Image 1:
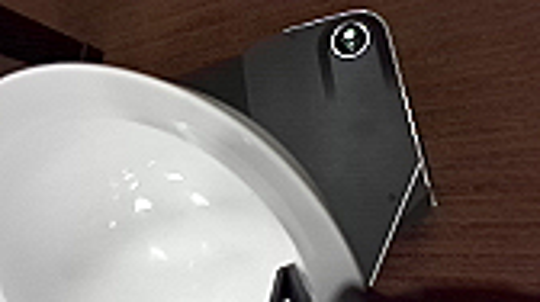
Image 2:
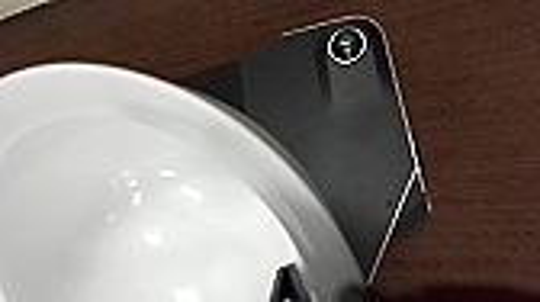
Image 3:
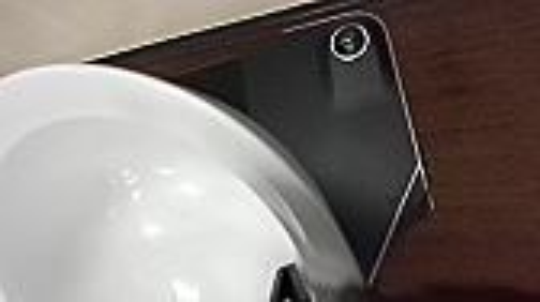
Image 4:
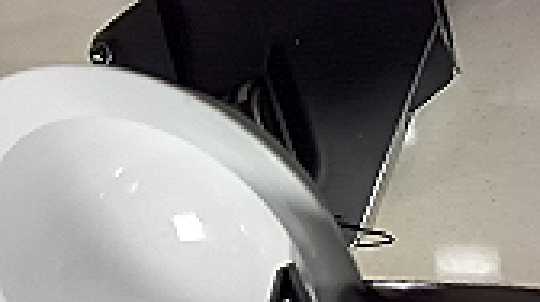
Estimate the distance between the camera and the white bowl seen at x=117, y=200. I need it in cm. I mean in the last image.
15.6
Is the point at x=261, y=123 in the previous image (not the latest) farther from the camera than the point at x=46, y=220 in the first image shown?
Yes.
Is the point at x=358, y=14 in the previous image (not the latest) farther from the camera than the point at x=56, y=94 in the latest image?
Yes.
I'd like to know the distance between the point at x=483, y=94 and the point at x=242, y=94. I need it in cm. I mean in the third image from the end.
40.1
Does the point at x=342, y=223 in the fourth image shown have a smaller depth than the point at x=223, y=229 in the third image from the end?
No.
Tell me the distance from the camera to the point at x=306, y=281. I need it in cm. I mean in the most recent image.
10.9
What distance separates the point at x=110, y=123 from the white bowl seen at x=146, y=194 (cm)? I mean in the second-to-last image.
4.5
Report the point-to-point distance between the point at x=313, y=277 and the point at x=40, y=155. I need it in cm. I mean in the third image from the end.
15.2
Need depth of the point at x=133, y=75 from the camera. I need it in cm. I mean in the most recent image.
11.4
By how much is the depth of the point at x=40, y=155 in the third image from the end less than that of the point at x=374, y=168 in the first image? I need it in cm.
22.7
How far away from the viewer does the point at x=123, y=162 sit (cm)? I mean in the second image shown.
15.8
